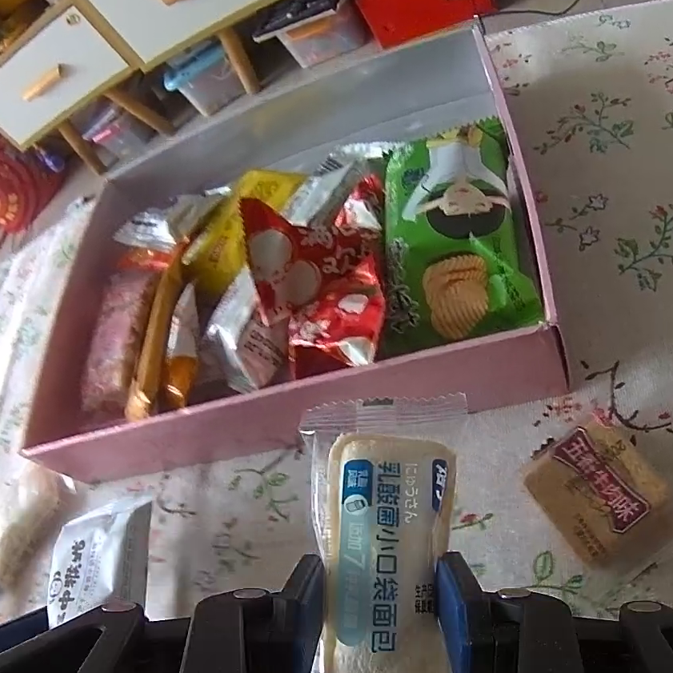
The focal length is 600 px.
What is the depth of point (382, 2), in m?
0.85
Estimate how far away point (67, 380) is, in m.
0.29
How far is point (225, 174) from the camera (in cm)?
33.8
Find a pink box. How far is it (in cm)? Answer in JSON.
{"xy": [433, 86], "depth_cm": 28.8}
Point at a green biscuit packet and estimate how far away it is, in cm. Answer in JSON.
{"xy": [455, 281], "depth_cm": 20.1}
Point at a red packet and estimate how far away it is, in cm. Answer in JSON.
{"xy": [295, 262], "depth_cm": 22.1}
